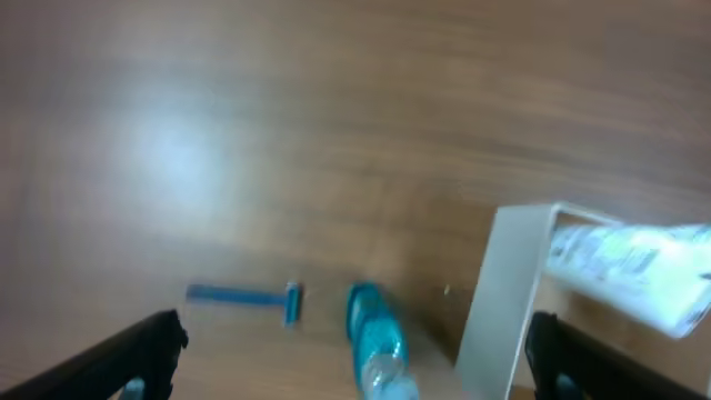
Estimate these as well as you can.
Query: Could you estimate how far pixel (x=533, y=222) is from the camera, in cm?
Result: Pixel (x=533, y=222) sits about 31.7 centimetres away.
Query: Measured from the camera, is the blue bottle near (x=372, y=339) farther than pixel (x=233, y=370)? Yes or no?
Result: No
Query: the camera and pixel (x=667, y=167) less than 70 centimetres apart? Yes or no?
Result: Yes
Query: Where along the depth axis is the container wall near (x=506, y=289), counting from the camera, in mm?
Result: Around 332 millimetres.
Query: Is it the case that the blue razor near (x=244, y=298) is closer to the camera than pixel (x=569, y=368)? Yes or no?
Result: No
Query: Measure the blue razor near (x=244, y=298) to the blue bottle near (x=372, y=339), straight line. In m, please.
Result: I'd say 0.182 metres.
